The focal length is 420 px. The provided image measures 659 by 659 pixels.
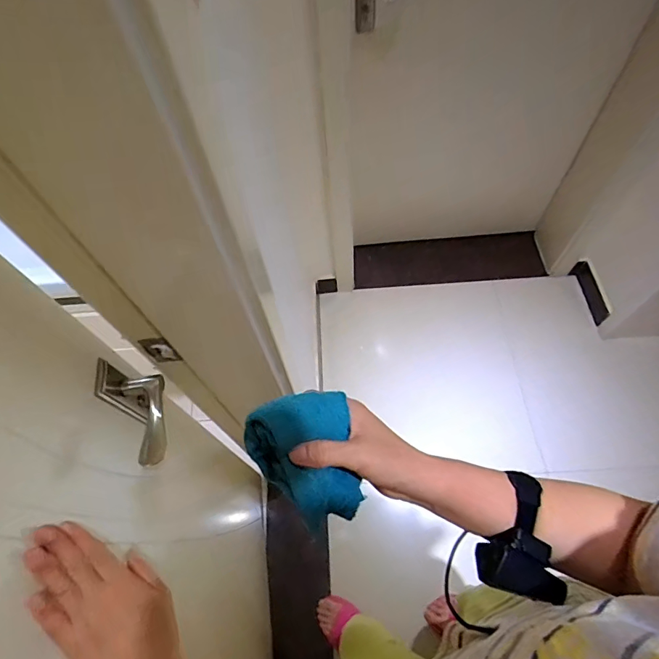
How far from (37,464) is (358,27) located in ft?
4.16

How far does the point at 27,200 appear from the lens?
1.176 feet

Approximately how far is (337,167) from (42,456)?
1.02 meters

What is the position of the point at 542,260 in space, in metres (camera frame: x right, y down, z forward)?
(0.974, -0.314, 1.941)

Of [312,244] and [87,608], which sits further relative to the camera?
[312,244]

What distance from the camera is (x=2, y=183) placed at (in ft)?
1.11

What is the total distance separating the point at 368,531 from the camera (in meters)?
1.27

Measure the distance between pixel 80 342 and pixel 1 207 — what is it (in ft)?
0.59

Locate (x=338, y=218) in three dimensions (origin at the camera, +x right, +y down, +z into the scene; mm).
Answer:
(30, -366, 1392)

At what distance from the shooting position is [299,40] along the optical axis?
2.970 feet

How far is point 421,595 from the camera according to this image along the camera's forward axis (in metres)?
1.20

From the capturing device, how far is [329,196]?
4.289 ft

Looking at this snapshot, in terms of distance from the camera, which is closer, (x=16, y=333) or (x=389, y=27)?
(x=16, y=333)

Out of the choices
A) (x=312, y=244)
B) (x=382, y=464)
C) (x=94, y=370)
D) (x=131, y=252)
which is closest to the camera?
(x=382, y=464)

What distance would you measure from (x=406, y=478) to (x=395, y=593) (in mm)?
1117

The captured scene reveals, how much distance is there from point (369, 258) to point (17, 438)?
168.4cm

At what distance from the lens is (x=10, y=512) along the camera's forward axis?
1.366ft

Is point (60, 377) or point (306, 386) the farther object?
point (306, 386)

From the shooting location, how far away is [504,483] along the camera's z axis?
368mm

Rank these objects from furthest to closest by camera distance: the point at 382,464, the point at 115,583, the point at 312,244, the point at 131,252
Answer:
the point at 312,244, the point at 131,252, the point at 115,583, the point at 382,464

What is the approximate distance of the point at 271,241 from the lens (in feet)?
4.67

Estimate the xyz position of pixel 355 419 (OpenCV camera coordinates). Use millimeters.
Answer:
(22, 76, 359)

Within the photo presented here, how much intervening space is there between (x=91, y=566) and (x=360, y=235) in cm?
204.4
